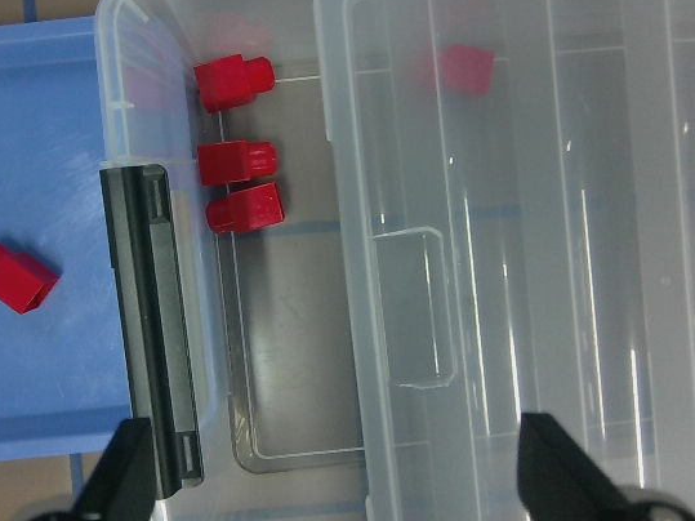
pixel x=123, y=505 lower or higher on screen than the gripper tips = lower
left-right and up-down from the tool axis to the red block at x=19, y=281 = 21.8 cm to the left, 2.8 cm down
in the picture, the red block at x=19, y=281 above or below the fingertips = above
